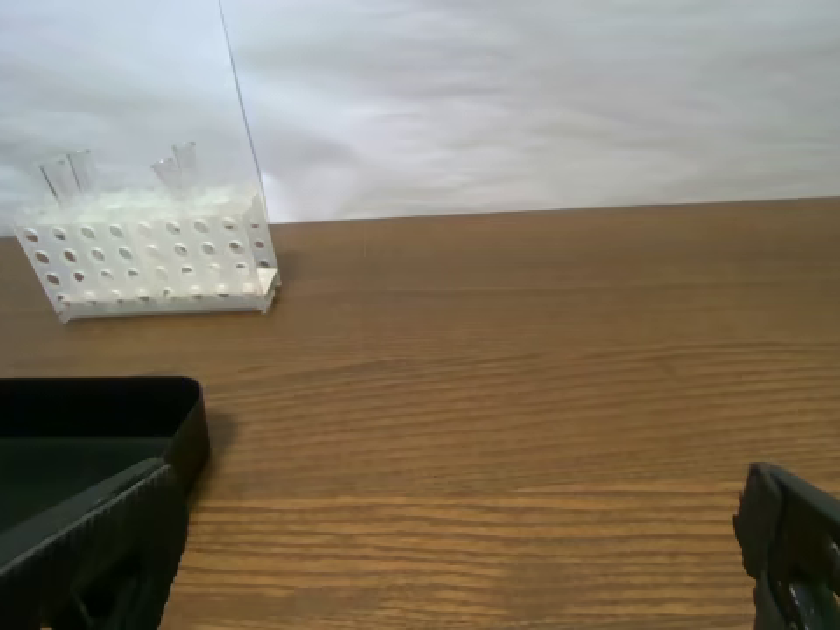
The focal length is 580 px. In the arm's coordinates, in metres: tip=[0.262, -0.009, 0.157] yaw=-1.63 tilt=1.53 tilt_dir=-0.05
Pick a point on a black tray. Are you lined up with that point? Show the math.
Black tray: pixel (13, 440)
Going straight down, the gripper lands: below the picture
Error right in the picture ≈ -0.291 m
Error up in the picture ≈ 0.189 m
Picture right, in the arm's axes = (cos(yaw), sin(yaw)) = (cos(-1.63), sin(-1.63)) = (-0.059, -0.998)
Picture up, in the arm's axes = (-sin(yaw), cos(yaw)) = (0.998, -0.059)
Move = error right * picture right + error up * picture up = -0.291 * (-0.059, -0.998) + 0.189 * (0.998, -0.059) = (0.206, 0.279) m
Target = tip + move = (0.262, -0.009) + (0.206, 0.279) = (0.468, 0.270) m
Length of the move = sqrt(0.206^2 + 0.279^2) = 0.347 m
Lined up (within 0.02 m)? 0.347 >= 0.02, so no
